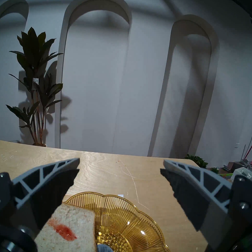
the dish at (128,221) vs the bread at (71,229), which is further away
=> The dish.
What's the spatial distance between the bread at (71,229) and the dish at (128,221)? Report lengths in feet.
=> 0.4 feet.
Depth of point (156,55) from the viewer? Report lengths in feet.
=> 4.8 feet.
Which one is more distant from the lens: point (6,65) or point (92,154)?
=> Point (6,65).
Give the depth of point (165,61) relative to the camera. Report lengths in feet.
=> 4.9 feet.
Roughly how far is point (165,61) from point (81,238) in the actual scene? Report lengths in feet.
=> 5.7 feet.
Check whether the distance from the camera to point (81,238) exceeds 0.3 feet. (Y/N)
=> Y.
